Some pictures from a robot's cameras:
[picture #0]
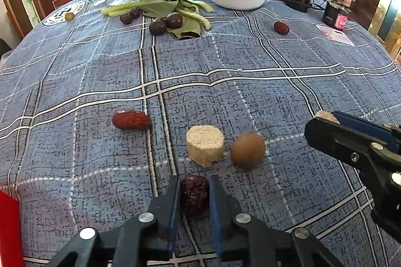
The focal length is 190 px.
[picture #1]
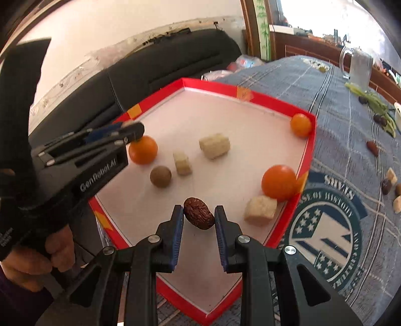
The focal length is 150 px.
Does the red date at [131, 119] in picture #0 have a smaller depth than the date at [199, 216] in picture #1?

nope

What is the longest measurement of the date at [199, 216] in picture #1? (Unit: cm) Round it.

3 centimetres

